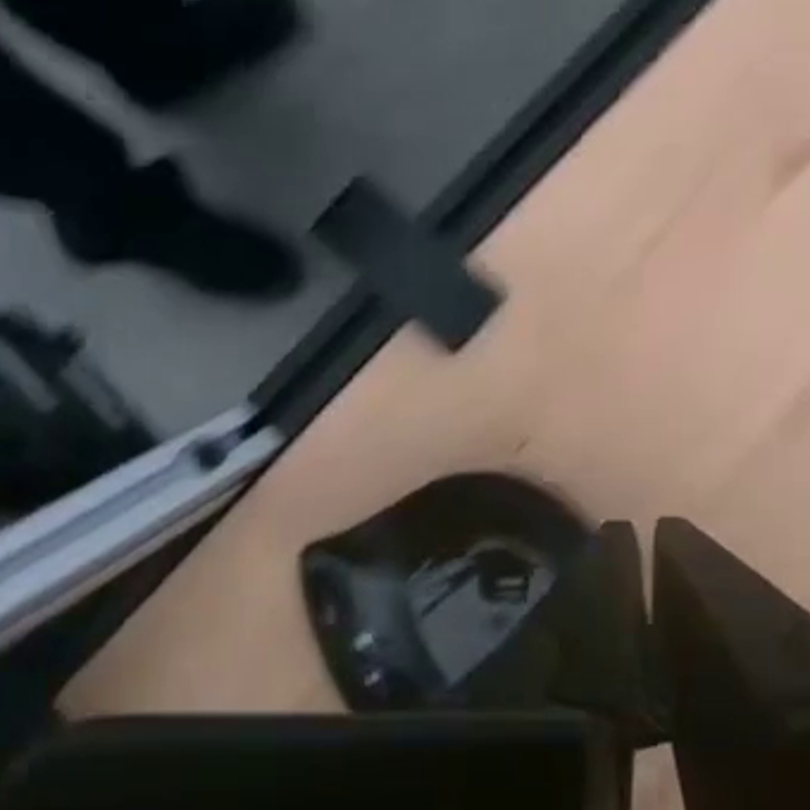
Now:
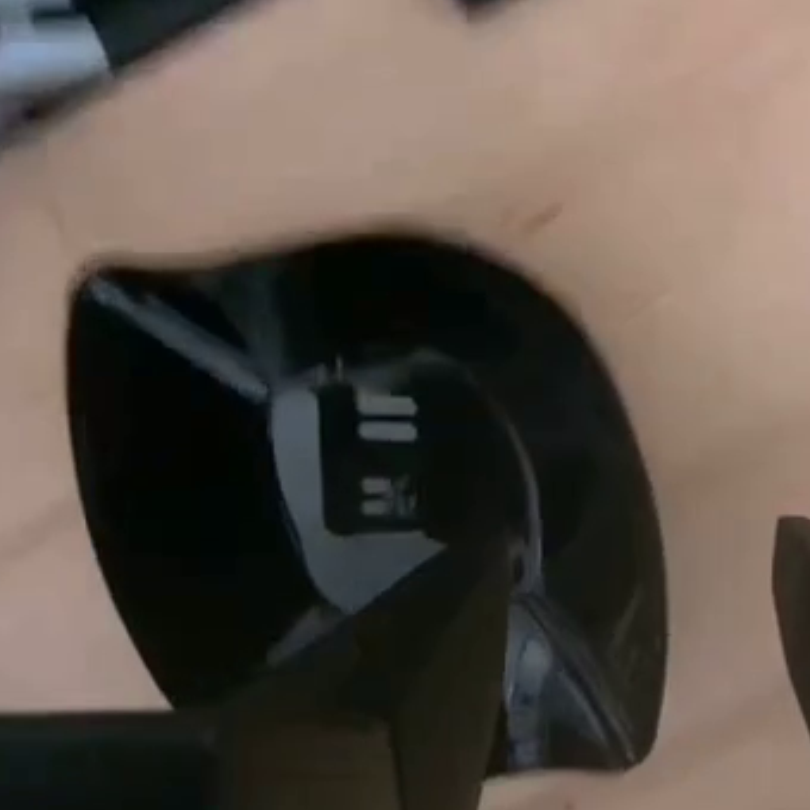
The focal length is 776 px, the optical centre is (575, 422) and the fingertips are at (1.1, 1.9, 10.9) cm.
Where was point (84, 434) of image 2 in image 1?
[325, 638]
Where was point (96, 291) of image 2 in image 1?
[311, 557]
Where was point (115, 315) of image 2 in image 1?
[324, 570]
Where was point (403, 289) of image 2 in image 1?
[458, 507]
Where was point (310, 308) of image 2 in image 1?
[409, 536]
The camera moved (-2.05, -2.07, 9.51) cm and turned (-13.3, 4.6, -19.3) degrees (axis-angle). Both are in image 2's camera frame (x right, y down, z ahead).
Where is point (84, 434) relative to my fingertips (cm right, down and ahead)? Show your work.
Same point in image 1: (325, 638)
Lens distortion: small
Without the rotation = (325, 638) rotated by (13.3, -4.6, 19.3) degrees = (234, 355)
Parallax in x = 234 − 84 = 150 px
Pixels from centre = 234 − 575 = -341 px
Depth = (focal length × move right − pixels from centre × move ahead) / parallax = (776 × (-2.05) − (-341) × 9.51) / 150 = (-1590.8 − (-3242.91)) / 150 = 1652.11 / 150 = 11.0 cm
Right of the camera = (x − centre x) × depth / focal length = (84 − 575) × 11.0 / 776 = -7.0 cm
Down from the camera = (y − centre y) × depth / focal length = (434 − 422) × 11.0 / 776 = 0.2 cm
From the fingertips = (right, down, depth) − fingertips = (-7.0, 0.2, 11.0) − (1.1, 1.9, 10.9) = (-8.1, -1.7, 0.1) cm
Between the fingers? no
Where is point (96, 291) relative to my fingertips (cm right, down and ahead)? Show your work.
Same point in image 1: (311, 557)
Lens distortion: small
Without the rotation = (311, 557) rotated by (13.3, -4.6, 19.3) degrees = (240, 272)
Parallax in x = 240 − 96 = 144 px
Pixels from centre = 240 − 575 = -335 px
Depth = (focal length × move right − pixels from centre × move ahead) / parallax = (776 × (-2.05) − (-335) × 9.51) / 144 = (-1590.8 − (-3185.85)) / 144 = 1595.05 / 144 = 11.1 cm
Right of the camera = (x − centre x) × depth / focal length = (96 − 575) × 11.1 / 776 = -6.9 cm
Down from the camera = (y − centre y) × depth / focal length = (291 − 422) × 11.1 / 776 = -1.9 cm
From the fingertips = (right, down, depth) − fingertips = (-6.9, -1.9, 11.1) − (1.1, 1.9, 10.9) = (-8.0, -3.8, 0.2) cm
Between the fingers? no
